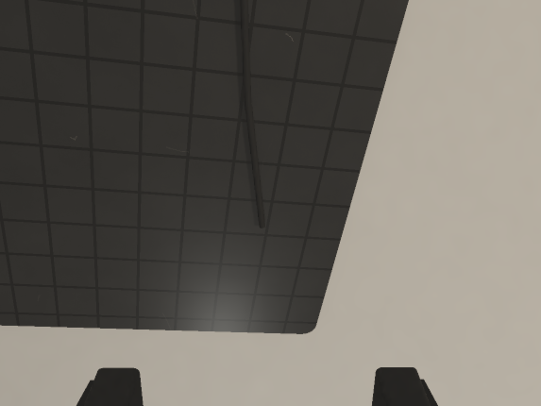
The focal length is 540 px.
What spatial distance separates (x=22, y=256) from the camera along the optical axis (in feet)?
1.379

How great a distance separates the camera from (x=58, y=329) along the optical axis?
18.61 inches

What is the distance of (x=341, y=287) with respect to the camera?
475 mm

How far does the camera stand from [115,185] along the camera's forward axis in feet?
1.283

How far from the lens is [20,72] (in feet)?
1.105

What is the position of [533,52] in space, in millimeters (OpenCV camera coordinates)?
(177, -101, 363)

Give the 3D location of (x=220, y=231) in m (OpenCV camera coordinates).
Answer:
(-0.039, 0.023, 0.424)

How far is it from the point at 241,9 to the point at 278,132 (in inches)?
3.51

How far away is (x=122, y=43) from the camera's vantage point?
13.09 inches

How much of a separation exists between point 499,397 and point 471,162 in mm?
324

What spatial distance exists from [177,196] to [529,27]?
0.267 m

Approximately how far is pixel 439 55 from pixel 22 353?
426 mm

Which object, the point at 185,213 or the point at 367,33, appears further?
the point at 185,213

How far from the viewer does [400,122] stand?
38.4 cm

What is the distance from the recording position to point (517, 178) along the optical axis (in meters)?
0.424

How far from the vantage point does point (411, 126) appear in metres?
0.387

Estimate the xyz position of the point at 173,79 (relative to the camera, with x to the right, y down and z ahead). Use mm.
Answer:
(-63, -79, 349)

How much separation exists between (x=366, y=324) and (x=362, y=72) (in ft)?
0.822

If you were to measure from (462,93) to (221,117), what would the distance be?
0.168 meters
